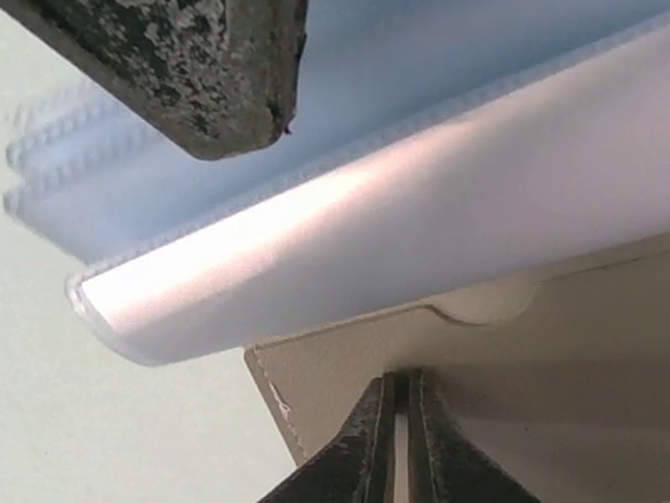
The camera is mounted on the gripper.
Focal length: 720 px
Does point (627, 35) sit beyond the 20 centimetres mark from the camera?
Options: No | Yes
No
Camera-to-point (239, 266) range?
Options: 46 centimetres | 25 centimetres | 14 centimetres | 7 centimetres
14 centimetres
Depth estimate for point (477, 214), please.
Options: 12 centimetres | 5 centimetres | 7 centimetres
12 centimetres
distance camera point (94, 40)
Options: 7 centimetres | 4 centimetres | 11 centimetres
7 centimetres
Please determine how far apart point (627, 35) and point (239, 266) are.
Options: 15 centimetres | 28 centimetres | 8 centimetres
8 centimetres
